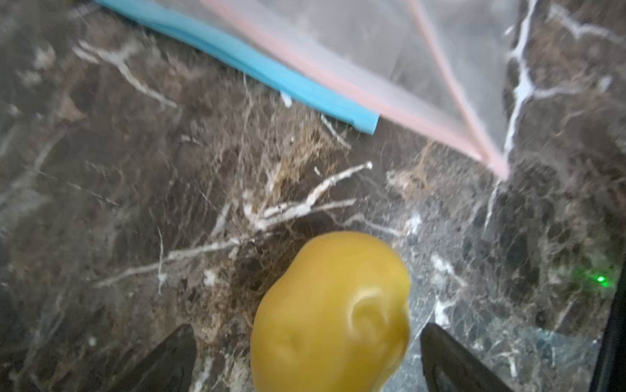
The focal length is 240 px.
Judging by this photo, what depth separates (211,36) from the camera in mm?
151

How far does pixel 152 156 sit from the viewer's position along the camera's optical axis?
0.141m

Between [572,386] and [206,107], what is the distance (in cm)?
28.4

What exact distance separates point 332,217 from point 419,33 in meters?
0.137

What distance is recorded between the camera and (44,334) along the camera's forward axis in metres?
0.123

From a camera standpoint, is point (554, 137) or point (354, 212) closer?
point (354, 212)

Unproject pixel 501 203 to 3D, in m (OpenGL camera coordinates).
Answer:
(0.126, -0.005, -0.162)

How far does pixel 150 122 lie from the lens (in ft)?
0.469

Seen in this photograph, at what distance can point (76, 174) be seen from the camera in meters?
0.135

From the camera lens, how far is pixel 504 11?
0.181 metres

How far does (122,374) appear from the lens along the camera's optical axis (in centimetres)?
12.5

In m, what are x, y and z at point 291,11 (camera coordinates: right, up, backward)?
(-0.015, 0.116, -0.161)

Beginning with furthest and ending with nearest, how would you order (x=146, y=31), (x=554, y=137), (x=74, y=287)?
1. (x=554, y=137)
2. (x=146, y=31)
3. (x=74, y=287)

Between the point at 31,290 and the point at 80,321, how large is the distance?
0.102 ft

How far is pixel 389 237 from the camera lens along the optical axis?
0.150 m

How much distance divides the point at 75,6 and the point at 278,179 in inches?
6.39

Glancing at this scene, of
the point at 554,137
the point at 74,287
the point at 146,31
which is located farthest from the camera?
the point at 554,137

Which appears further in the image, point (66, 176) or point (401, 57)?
point (401, 57)

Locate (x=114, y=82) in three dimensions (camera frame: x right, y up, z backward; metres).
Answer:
(-0.122, 0.065, -0.144)

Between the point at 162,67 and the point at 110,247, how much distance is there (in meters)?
0.106

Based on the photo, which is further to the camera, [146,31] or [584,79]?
[584,79]

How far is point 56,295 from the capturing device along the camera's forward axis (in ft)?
0.413

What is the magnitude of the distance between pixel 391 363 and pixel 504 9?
239 mm
